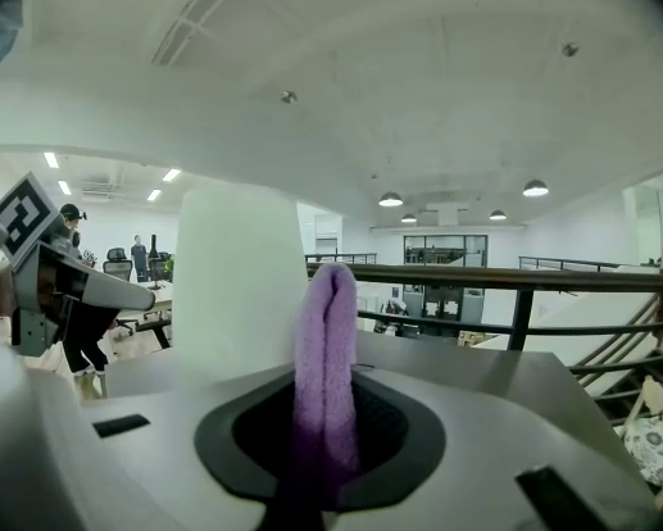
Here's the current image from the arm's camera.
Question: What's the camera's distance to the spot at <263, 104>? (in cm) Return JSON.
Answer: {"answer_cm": 226.8}

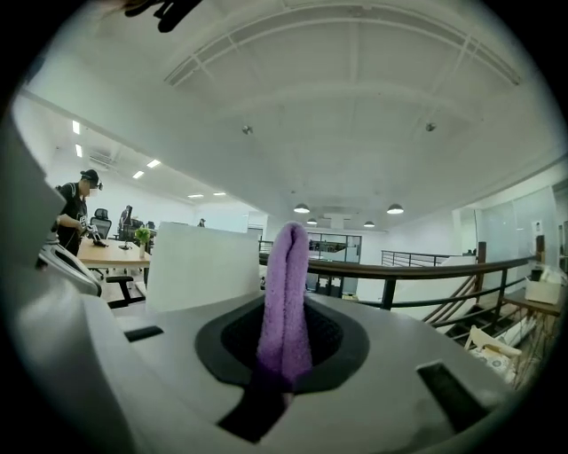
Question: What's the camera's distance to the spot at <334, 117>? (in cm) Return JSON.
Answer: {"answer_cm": 213.6}

